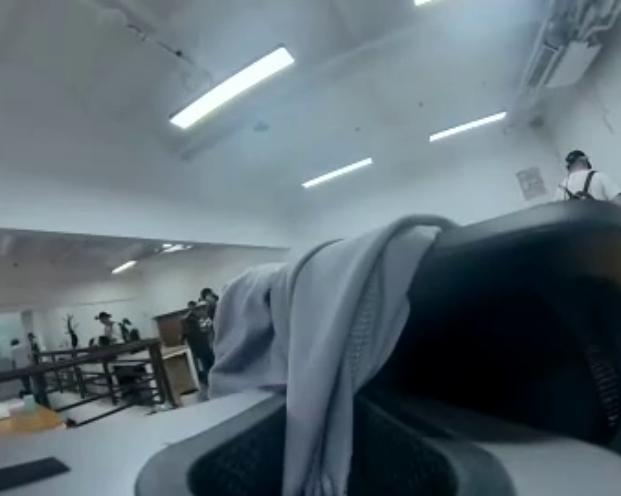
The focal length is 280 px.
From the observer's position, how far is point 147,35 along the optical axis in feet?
6.231

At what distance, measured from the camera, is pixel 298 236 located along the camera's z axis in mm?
5728

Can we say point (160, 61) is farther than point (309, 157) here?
No

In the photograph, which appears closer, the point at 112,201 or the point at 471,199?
the point at 112,201

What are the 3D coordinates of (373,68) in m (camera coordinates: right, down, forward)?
(0.774, -2.278, 3.120)

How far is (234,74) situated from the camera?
1989mm

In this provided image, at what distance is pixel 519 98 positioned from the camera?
3.129 meters

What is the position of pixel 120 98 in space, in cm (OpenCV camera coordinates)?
(-220.5, -172.5, 267.0)

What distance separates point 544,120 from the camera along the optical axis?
376.1cm

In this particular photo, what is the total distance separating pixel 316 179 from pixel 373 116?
1.593 metres

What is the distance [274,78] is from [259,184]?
2.635 m

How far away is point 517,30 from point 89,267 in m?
8.075

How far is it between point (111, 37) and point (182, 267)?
4.342 m

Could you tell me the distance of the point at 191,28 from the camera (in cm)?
217.7

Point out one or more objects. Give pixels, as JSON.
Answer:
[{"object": "cloth", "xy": [329, 326]}]

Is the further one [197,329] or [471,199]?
[471,199]

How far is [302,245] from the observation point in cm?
566.6

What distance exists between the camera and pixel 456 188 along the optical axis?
178.83 inches
